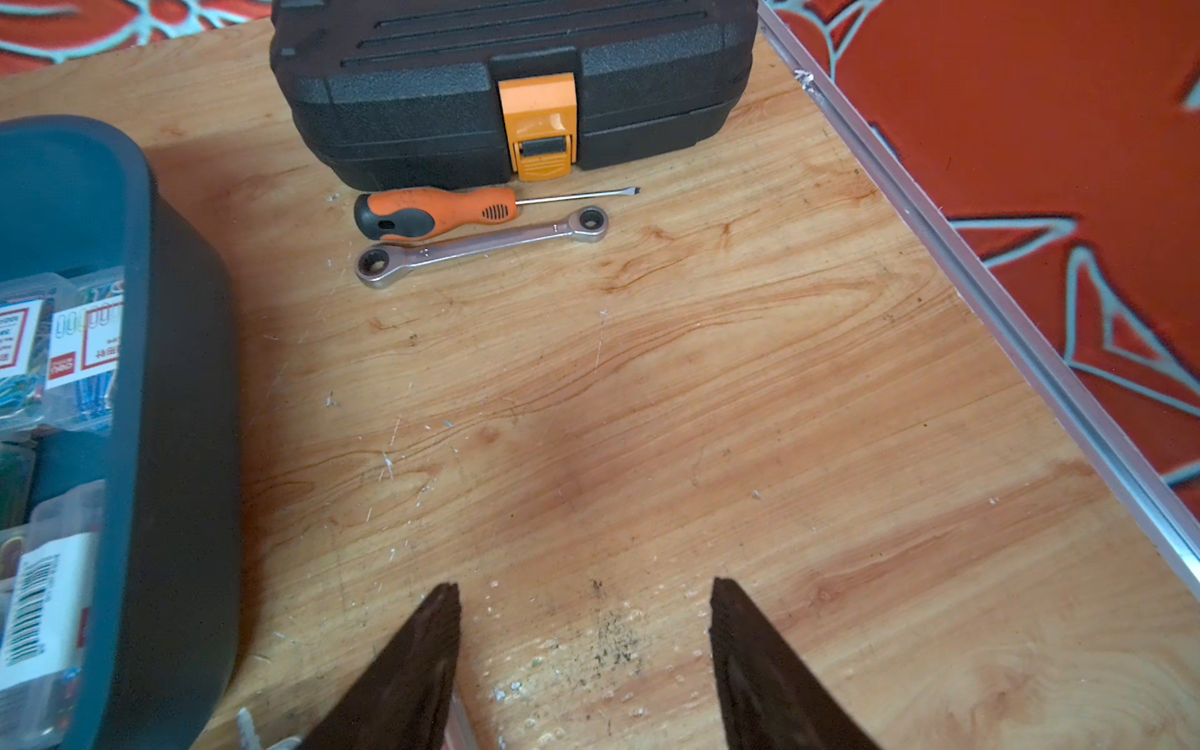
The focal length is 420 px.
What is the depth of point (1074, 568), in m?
0.183
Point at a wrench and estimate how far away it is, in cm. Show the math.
Position in the image: (480, 247)
Opposite edges: (355, 272), (608, 216)
Size in pixels = √((608 − 355)² + (272 − 216)²) = 259 px
Actual size ≈ 14.0 cm
Distance = focal length × actual size / size in pixels = 420 × 14.0 / 259 = 22.7 cm
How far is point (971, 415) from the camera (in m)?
0.207
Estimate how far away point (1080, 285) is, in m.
0.255
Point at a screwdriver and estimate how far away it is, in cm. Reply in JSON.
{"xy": [436, 212], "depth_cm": 22.3}
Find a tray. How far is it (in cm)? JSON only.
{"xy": [181, 390], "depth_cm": 15.0}
